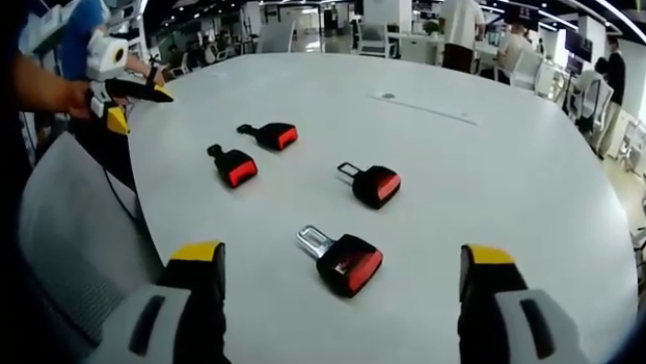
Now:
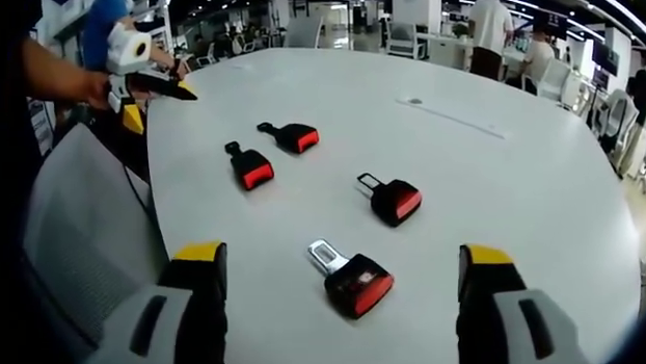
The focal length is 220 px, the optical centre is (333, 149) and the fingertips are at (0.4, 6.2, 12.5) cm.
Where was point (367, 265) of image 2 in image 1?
[355, 244]
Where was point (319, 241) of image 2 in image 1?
[307, 228]
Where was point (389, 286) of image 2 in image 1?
[380, 262]
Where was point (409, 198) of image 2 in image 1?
[388, 180]
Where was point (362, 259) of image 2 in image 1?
[350, 239]
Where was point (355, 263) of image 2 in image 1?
[344, 243]
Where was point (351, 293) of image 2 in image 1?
[343, 272]
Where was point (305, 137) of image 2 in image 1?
[285, 135]
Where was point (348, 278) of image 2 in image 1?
[338, 258]
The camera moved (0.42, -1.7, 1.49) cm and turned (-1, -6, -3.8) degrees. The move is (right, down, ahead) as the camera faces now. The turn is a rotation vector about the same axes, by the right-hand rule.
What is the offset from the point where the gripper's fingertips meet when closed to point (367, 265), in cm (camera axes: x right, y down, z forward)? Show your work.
In image 1: (355, 244)
Lens distortion: too large to triangulate
Estimated depth ≈ 17.1 cm
Right of the camera ≈ 2.9 cm
Down from the camera ≈ 10.1 cm
Offset = (right, down, depth) - fingertips = (2.9, 10.1, 17.1) - (0.4, 6.2, 12.5) = (2.5, 3.9, 4.6) cm
Would closing now pinch that exact spot? no
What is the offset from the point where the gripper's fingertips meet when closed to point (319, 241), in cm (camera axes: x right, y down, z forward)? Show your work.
In image 1: (307, 228)
Lens distortion: too large to triangulate
Estimated depth ≈ 22.5 cm
Right of the camera ≈ -1.6 cm
Down from the camera ≈ 10.1 cm
Offset = (right, down, depth) - fingertips = (-1.6, 10.1, 22.5) - (0.4, 6.2, 12.5) = (-2.0, 3.9, 10.0) cm
Would closing now pinch that exact spot? no
